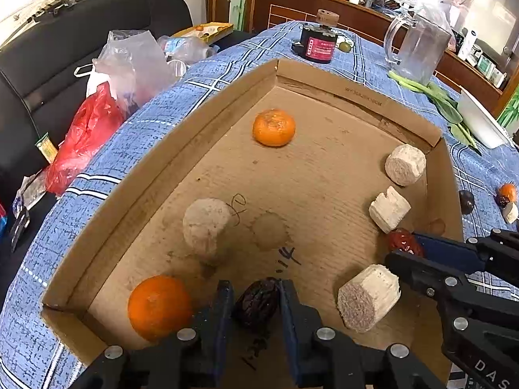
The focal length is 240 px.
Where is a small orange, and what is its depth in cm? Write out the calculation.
Location: (273, 125)
Opposite edges: (252, 127), (295, 127)
Apparent size = 295 − 252 = 43 px
True size ≈ 3.2 cm
Depth = focal length × true size ÷ apparent size = 240 × 3.2 ÷ 43 = 17.9 cm
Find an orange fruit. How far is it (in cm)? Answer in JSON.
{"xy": [159, 304], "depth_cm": 9.7}
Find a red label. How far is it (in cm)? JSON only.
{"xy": [320, 49], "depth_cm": 29.3}
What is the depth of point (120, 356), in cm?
6.1
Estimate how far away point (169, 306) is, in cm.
9.8
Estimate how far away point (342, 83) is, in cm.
21.4
